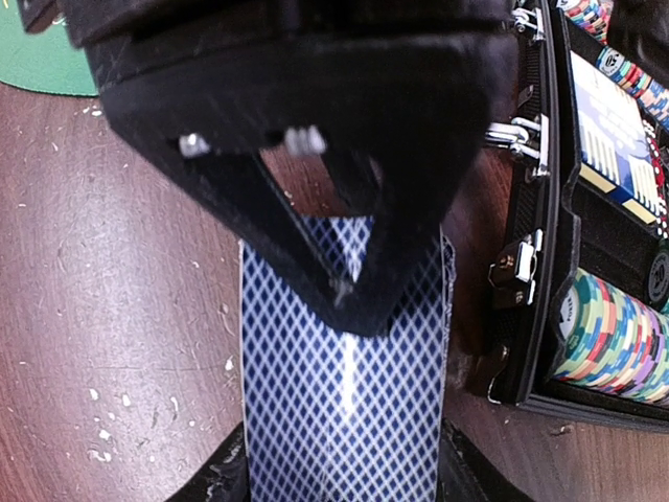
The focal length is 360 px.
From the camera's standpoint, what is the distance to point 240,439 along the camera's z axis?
0.262 ft

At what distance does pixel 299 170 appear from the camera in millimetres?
132

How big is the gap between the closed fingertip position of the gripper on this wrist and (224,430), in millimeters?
42

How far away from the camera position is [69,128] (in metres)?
0.120

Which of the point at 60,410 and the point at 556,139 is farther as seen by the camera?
the point at 556,139

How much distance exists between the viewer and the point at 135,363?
0.341 feet

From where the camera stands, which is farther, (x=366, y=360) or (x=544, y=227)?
(x=544, y=227)

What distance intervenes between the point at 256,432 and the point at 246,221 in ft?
0.168

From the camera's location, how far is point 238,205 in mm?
68

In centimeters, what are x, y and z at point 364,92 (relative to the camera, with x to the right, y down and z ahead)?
(0.3, -1.6, 3.5)

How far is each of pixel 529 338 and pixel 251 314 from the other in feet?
0.269

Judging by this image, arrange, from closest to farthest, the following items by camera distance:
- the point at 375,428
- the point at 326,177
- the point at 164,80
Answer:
the point at 164,80 < the point at 375,428 < the point at 326,177

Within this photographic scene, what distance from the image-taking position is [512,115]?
0.529 ft

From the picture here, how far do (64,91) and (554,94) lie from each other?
0.226 m

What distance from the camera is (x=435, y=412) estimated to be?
0.080 meters

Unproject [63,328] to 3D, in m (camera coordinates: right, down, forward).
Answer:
(-0.102, 0.030, 0.101)

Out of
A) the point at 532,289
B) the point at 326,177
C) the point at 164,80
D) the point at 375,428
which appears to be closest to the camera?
the point at 164,80

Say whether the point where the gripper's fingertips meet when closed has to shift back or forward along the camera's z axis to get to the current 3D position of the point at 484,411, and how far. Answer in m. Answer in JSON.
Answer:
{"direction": "forward", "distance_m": 0.028}

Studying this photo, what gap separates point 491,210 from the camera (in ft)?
0.468

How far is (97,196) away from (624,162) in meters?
0.236

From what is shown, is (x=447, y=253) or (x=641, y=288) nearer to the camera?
(x=447, y=253)

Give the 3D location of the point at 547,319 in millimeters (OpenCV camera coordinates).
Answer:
(67, 23, 100)

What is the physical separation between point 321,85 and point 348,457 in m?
0.082

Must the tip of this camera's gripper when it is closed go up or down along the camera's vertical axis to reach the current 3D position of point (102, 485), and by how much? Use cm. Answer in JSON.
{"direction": "down", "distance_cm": 3.2}

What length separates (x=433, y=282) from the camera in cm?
8.7

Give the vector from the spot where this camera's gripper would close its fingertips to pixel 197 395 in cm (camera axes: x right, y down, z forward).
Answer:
(-4.9, -0.5, 1.3)

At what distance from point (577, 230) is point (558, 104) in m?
0.066
